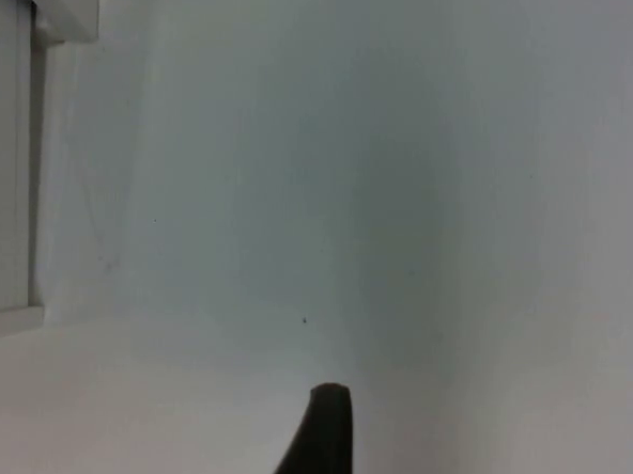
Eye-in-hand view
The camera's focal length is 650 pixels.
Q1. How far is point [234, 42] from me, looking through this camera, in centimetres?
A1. 38.0cm from the camera.

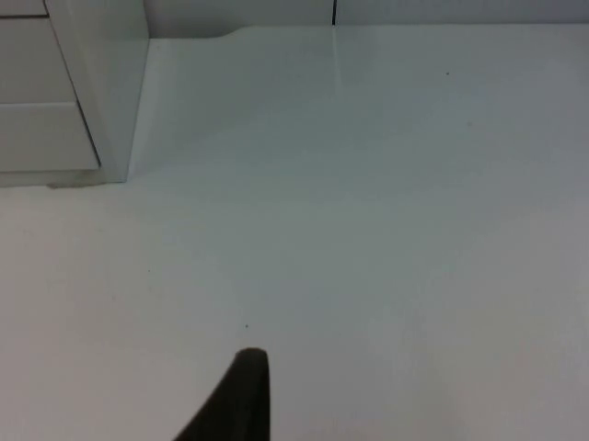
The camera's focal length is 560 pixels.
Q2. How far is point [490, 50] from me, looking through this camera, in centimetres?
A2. 69.3cm from the camera.

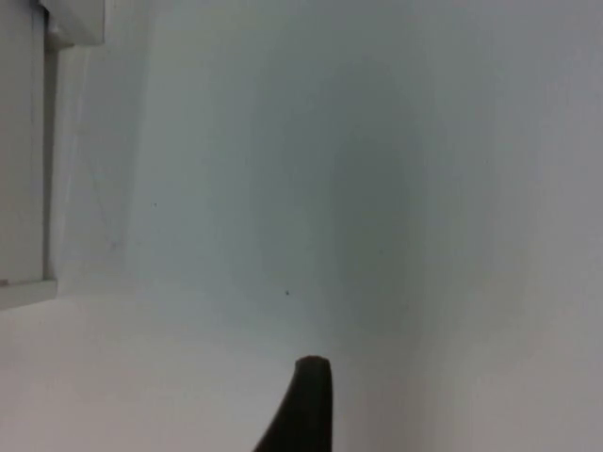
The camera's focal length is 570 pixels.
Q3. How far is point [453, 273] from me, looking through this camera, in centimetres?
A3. 34.8cm from the camera.

